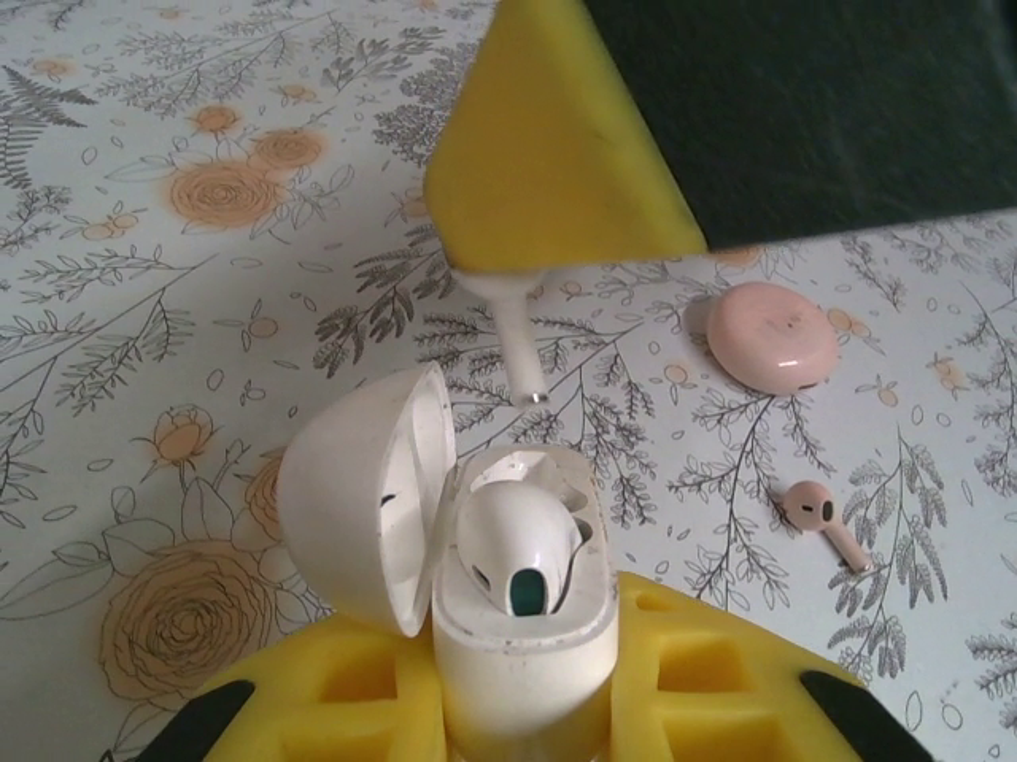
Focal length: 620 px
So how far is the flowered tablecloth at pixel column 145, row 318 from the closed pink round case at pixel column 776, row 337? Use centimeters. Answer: 22.0 cm
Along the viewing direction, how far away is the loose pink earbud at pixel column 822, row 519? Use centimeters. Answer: 18.7 cm
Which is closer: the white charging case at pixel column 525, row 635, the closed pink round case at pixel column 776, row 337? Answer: the white charging case
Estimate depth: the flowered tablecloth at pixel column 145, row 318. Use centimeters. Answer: 20.5 cm
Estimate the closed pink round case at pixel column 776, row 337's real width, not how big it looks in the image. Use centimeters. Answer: 5.0 cm
